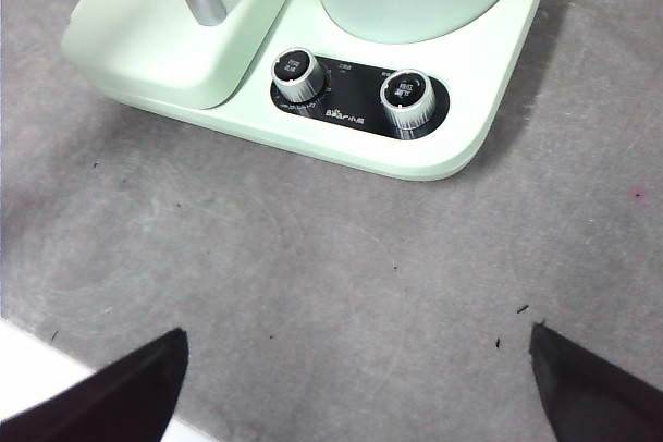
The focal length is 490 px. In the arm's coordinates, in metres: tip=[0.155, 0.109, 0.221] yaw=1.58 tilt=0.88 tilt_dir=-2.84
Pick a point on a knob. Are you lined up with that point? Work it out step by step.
Knob: pixel (407, 96)
Going straight down, the gripper lands at: (465, 417)
Error right in the picture ≈ -0.009 m
Error up in the picture ≈ 0.180 m
Picture right, in the arm's axes = (cos(yaw), sin(yaw)) = (cos(1.58), sin(1.58)) = (-0.009, 1.000)
Picture up, in the arm's axes = (-sin(yaw), cos(yaw)) = (-1.000, -0.009)
Move = error right × picture right + error up × picture up = -0.009 × (-0.009, 1.000) + 0.180 × (-1.000, -0.009) = (-0.180, -0.011) m
New position = tip + move = (0.155, 0.109) + (-0.180, -0.011) = (-0.025, 0.098) m
Distance to move = √((-0.180)² + (-0.011)²) = 0.180 m
Lined up (within 0.02 m)? 0.180 ≥ 0.02, so no
